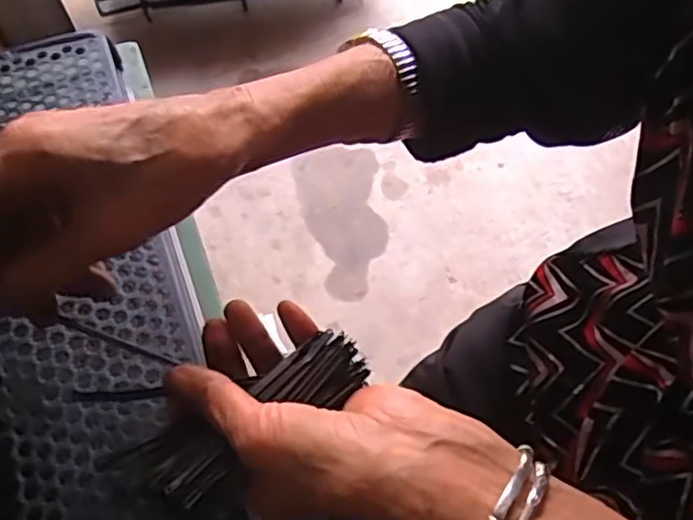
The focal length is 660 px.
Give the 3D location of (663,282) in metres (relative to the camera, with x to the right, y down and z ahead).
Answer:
(0.154, 0.011, 0.312)

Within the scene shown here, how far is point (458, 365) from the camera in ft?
1.661

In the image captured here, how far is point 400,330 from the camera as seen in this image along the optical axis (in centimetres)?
112.9

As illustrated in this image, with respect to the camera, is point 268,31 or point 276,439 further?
point 268,31

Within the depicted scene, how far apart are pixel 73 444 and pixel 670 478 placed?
0.318 metres

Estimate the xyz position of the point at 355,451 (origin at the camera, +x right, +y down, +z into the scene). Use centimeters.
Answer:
(0.4, 7.5, 26.5)

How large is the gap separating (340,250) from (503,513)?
38.27 inches

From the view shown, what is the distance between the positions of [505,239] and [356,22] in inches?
28.33

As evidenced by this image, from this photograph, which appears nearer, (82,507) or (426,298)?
(82,507)

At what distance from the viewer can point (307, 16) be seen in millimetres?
1571

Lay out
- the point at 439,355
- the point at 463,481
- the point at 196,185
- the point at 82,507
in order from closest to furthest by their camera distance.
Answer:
the point at 463,481 < the point at 196,185 < the point at 82,507 < the point at 439,355

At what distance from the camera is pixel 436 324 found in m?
1.141

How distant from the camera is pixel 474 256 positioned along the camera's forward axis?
1209 mm

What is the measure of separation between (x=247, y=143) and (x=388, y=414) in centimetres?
13.5

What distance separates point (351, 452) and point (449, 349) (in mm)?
273

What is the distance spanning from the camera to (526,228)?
48.26 inches

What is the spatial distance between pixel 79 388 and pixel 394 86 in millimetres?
243

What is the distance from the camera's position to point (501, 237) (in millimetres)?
1221

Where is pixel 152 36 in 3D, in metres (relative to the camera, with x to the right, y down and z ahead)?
(-0.422, -0.488, 1.459)

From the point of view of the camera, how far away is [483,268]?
3.909 ft

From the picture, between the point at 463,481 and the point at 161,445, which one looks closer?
the point at 463,481

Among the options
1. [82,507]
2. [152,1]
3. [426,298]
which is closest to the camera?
[82,507]

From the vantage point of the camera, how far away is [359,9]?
158.0 centimetres
